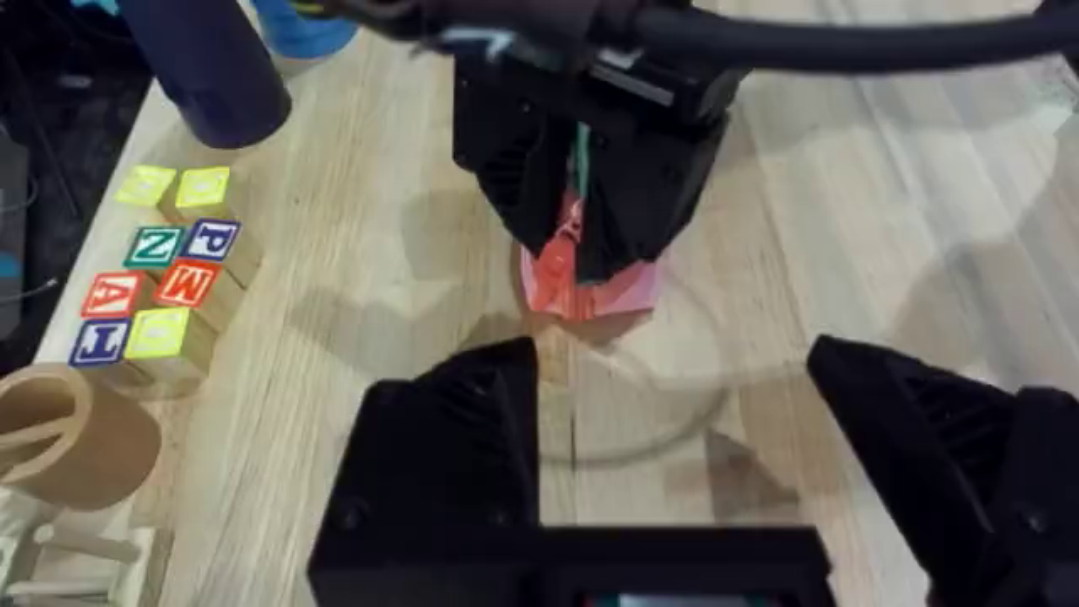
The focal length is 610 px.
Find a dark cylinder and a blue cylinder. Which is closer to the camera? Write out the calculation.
Dark cylinder: pixel (196, 36), depth ≈ 38.3 cm
Blue cylinder: pixel (305, 39), depth ≈ 47.7 cm
Depths: 38.3 < 47.7
Answer: dark cylinder
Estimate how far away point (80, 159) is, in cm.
165.0
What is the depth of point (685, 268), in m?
0.375
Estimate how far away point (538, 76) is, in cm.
22.0
